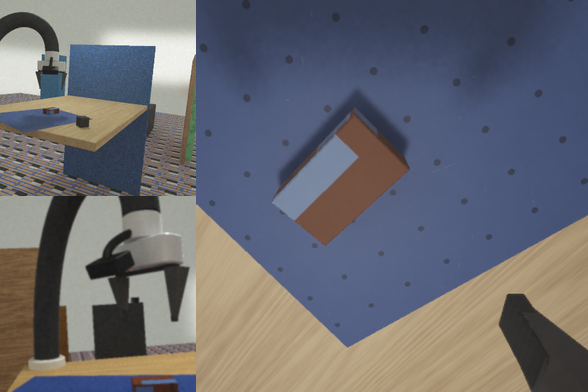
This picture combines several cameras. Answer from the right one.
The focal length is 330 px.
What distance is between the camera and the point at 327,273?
0.227 metres

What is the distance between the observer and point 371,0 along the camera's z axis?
0.166m

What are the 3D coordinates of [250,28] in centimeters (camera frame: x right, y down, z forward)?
(-7.3, -8.6, 16.4)

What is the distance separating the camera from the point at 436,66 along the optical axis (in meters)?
0.181

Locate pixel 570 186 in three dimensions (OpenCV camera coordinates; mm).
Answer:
(107, -6, 217)

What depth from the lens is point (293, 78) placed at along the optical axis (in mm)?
176

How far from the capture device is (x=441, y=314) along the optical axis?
0.250m

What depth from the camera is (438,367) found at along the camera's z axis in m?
0.272

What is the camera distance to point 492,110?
7.63 inches

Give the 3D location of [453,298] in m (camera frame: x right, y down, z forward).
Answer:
(0.043, 0.074, 0.245)

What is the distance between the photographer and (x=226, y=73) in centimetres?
17.1

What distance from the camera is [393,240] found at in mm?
221
